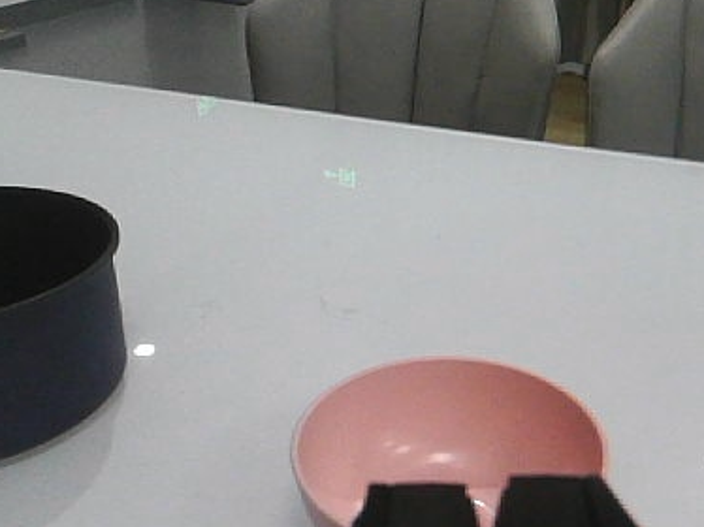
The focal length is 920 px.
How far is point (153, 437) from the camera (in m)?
0.48
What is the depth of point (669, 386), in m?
0.54
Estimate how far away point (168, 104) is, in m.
1.01
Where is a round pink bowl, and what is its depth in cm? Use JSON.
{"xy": [473, 422], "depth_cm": 45.1}
